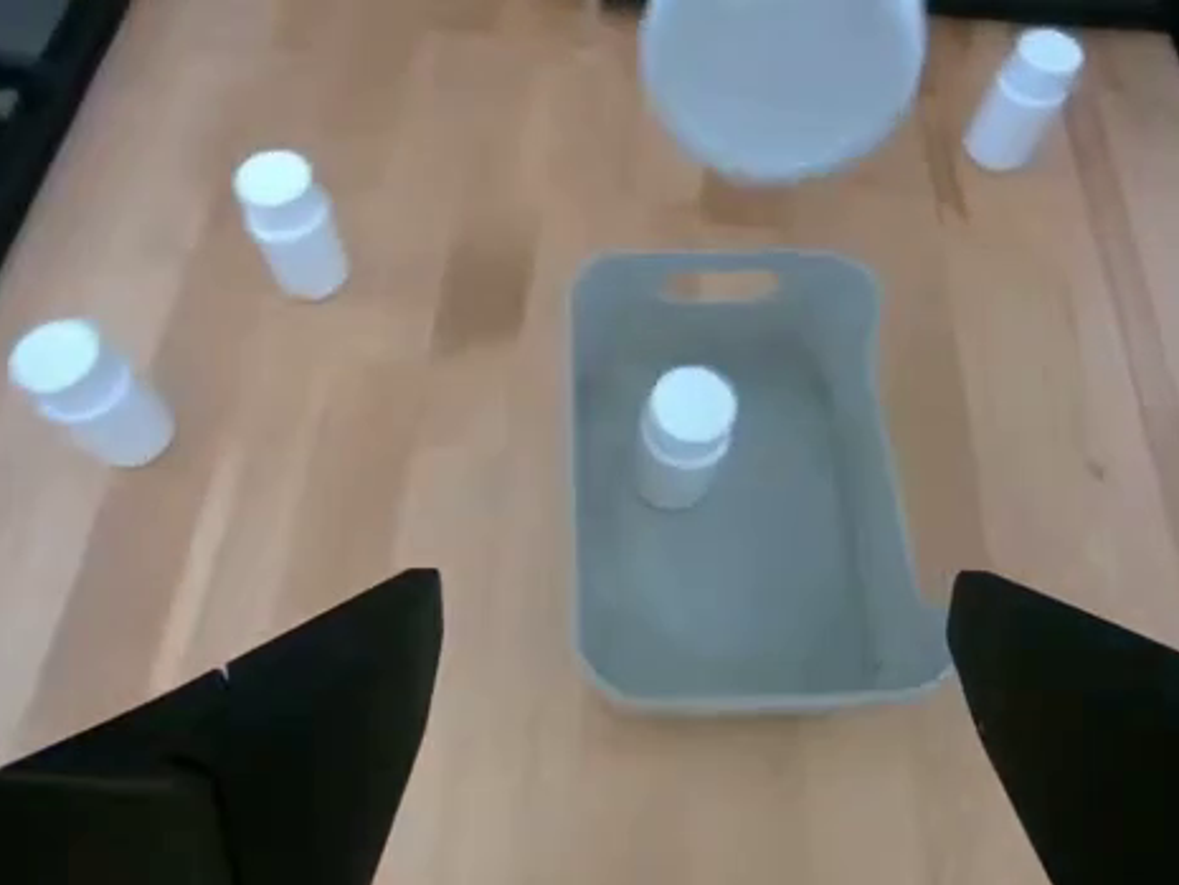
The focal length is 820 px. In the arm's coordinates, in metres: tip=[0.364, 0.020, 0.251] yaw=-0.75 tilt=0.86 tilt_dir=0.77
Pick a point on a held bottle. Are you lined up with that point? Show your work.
Held bottle: at (782, 74)
Spot straight below the gripper: (597, 820)
Error right in the image: about 0.017 m
Error up in the image: about 0.077 m
Image right, in the arm's axes = (cos(yaw), sin(yaw)) = (cos(-0.75), sin(-0.75)) = (0.732, -0.682)
Image up, in the arm's axes = (-sin(yaw), cos(yaw)) = (0.682, 0.732)
Move = error right * image right + error up * image up = 0.017 * (0.732, -0.682) + 0.077 * (0.682, 0.732) = (0.065, 0.045) m
Goal = tip + move = (0.364, 0.020) + (0.065, 0.045) = (0.429, 0.065) m
Distance to move = sqrt(0.065^2 + 0.045^2) = 0.079 m
Lined up (within 0.02 m)? 0.079 >= 0.02, so no
